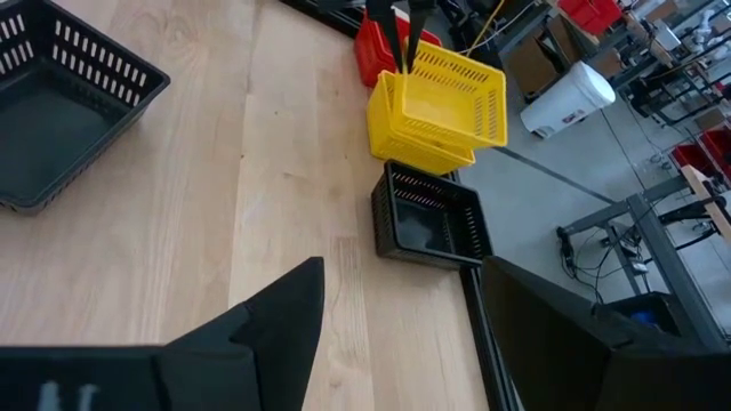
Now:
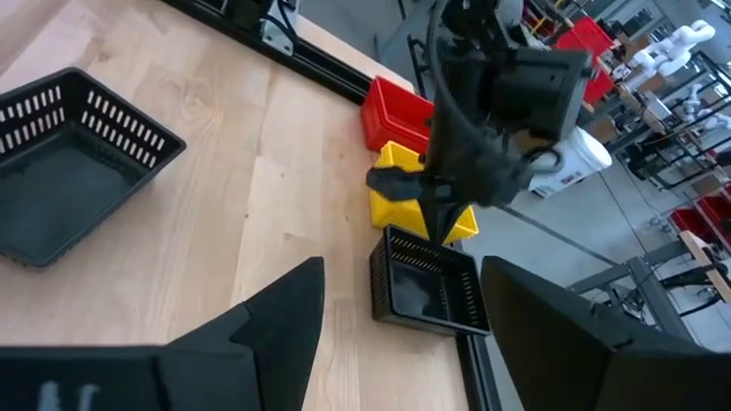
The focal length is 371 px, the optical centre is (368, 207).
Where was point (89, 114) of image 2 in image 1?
[60, 48]
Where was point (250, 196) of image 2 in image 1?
[244, 136]
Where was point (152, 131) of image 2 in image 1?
[131, 66]
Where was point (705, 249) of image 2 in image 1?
[705, 183]
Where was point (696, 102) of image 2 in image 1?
[706, 30]
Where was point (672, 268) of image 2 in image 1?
[670, 204]
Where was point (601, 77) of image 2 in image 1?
[607, 5]
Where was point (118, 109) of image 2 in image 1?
[90, 41]
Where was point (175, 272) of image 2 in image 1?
[172, 213]
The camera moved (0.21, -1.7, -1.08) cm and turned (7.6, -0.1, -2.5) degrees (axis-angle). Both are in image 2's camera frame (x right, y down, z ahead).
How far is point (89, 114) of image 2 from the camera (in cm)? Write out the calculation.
In image 1: (60, 48)
Lens distortion: small
Without the rotation = (60, 48) rotated by (-7.6, 0.1, 2.5) degrees = (82, 91)
Parallax in y = 91 − 114 = -23 px
Pixels from centre = 91 − 207 = -116 px
Depth = (focal length × move down − pixels from centre × move ahead) / parallax = (371 × (-1.7) − (-116) × (-1.08)) / (-23) = (-630.7 − 125.28) / (-23) = -755.98 / (-23) = 32.9 cm
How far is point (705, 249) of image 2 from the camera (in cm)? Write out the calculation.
In image 1: (705, 183)
Lens distortion: small
Without the rotation = (705, 183) rotated by (-7.6, 0.1, 2.5) degrees = (707, 247)
Parallax in x = 707 − 705 = 2 px, too small to triangulate
Depth ≈ 201.4 cm
